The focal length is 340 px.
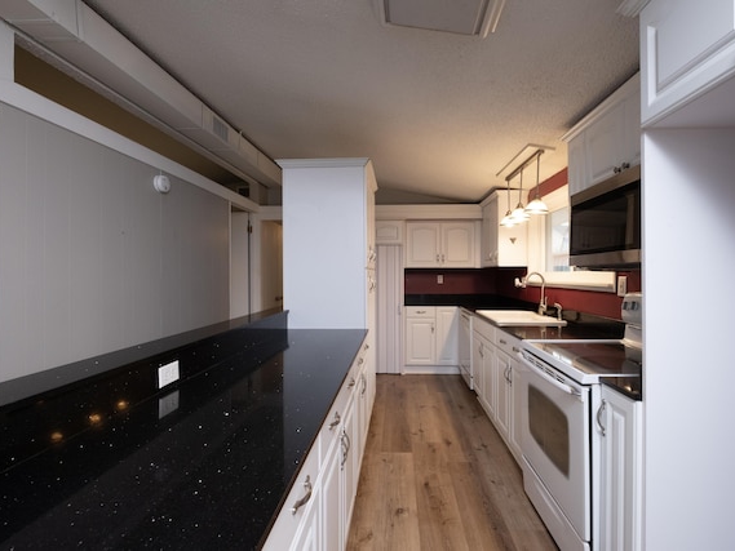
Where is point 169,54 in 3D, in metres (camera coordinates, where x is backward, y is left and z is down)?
(-1.82, 1.03, -1.15)

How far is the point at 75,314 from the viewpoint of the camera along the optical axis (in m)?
1.61

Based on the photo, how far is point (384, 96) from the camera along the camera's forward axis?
2058mm

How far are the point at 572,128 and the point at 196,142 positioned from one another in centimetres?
256

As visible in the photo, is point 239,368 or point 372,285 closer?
point 239,368

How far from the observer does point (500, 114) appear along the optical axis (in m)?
2.09

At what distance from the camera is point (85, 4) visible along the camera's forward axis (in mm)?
1473

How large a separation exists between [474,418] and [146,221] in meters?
2.92

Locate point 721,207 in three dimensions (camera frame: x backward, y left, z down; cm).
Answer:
(-107, -115, -22)

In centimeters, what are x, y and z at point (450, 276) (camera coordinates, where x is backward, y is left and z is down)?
(-481, -118, 2)

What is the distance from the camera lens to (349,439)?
1546 millimetres

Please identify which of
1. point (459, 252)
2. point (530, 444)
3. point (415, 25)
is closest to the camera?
point (415, 25)

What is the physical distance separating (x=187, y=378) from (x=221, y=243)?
1.87 meters

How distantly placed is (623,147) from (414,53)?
3.63ft

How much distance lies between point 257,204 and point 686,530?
3.87 meters

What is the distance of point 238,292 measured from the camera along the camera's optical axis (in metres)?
3.73

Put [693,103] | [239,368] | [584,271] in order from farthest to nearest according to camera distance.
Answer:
[584,271] > [239,368] > [693,103]

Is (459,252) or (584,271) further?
(459,252)

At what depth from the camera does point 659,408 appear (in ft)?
3.57

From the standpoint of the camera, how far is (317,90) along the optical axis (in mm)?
2092

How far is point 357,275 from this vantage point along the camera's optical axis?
2433 millimetres

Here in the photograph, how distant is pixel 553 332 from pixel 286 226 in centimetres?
198

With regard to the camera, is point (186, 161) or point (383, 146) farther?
point (186, 161)
